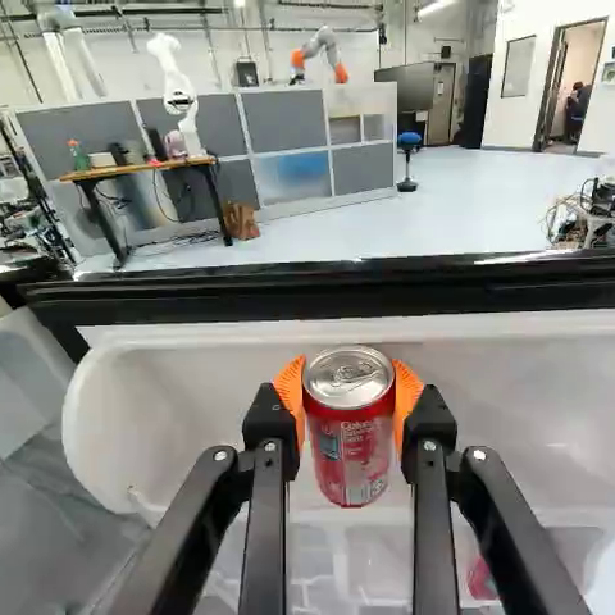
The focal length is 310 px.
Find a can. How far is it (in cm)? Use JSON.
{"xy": [350, 378], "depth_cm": 17.6}
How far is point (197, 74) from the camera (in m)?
6.50
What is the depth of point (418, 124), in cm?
806.7
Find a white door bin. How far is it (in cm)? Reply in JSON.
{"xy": [592, 402], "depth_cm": 22.0}
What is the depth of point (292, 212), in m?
3.50
